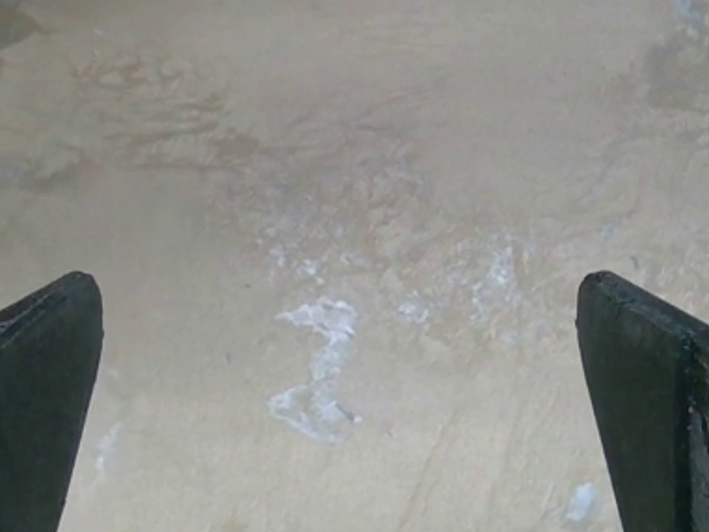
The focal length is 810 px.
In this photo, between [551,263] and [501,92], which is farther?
[501,92]

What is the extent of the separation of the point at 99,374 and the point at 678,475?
268 mm

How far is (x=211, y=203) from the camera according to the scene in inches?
14.16

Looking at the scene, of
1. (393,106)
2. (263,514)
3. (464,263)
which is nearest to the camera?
(263,514)

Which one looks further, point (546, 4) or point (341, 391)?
point (546, 4)

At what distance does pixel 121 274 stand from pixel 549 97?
8.51 inches

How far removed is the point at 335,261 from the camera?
1.161 ft

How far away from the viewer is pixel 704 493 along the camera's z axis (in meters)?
0.101

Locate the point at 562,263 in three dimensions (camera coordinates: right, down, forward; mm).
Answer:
(92, -2, 360)

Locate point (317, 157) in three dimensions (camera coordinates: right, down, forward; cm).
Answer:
(-1.7, -5.0, 37.0)

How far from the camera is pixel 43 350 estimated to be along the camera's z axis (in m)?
0.121

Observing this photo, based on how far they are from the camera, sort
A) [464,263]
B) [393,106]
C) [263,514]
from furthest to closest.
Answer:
[393,106], [464,263], [263,514]

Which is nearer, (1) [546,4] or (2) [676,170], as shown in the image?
(2) [676,170]

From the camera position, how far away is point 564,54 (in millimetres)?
397

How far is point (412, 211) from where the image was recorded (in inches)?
14.32

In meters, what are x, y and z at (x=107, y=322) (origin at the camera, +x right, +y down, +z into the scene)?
(-0.103, 0.023, 0.340)

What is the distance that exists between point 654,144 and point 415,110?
0.376ft

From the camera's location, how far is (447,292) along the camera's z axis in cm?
35.2

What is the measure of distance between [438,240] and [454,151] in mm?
46

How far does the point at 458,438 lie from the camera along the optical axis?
1.089 feet

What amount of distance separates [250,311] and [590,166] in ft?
0.561

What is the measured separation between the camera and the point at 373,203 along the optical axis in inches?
14.34

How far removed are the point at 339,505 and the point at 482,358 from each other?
84 millimetres
